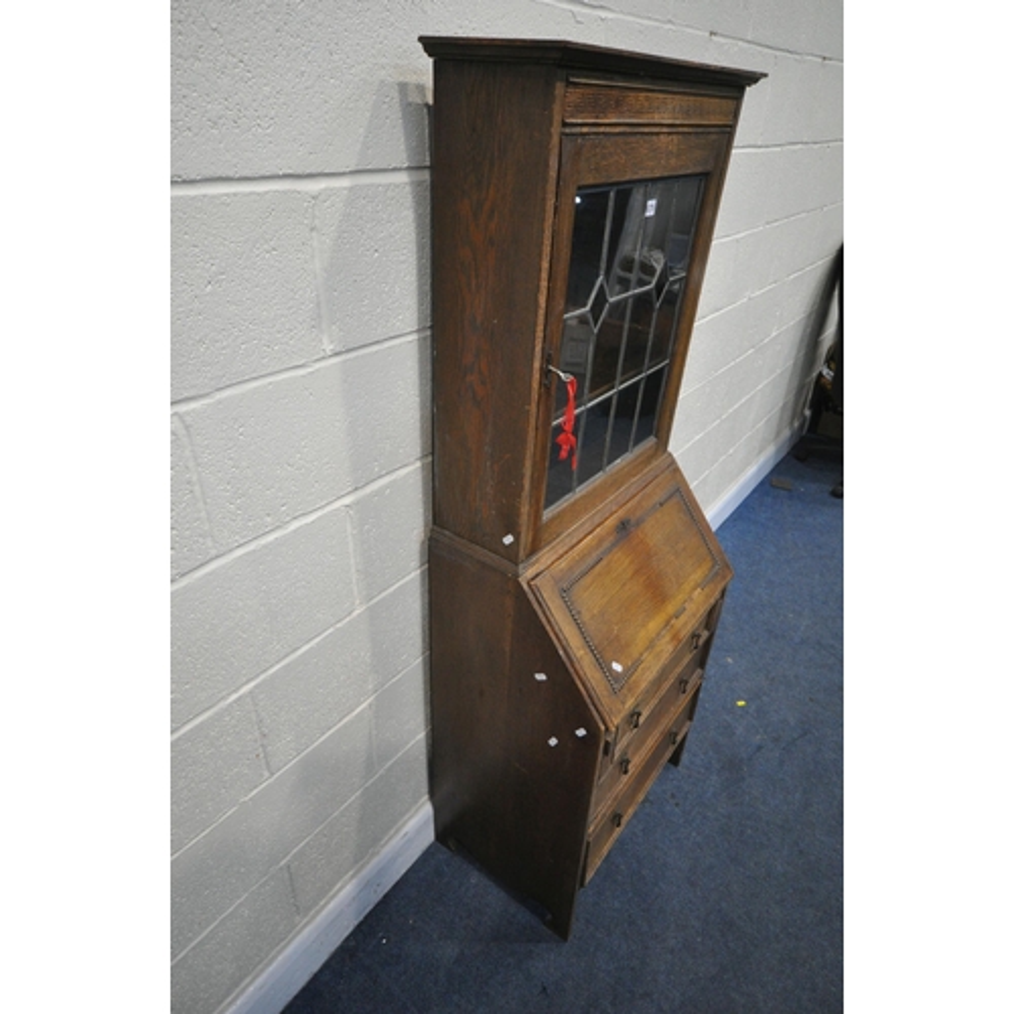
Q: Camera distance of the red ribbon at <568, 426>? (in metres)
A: 1.348 metres
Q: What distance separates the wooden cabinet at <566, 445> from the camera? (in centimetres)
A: 136.6 centimetres
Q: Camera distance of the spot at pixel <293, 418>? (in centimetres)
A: 123.5 centimetres
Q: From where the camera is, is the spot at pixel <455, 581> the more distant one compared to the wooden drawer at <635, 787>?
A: no
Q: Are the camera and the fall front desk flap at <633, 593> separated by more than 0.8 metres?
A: yes
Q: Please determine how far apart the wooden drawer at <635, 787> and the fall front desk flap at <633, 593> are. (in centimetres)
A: 64.2 centimetres
